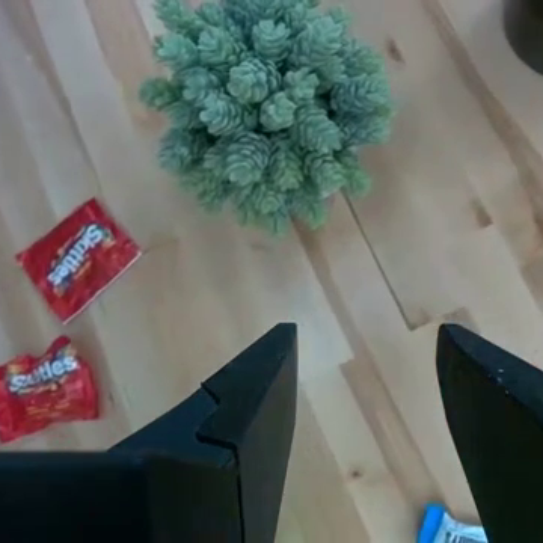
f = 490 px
### Quick check: the red packet @ [73, 263] wider than 14 centimetres? Write 1 for yes and 0 for no.
0

### For this image, determine the depth of the red packet @ [73, 263].
about 38.9 centimetres

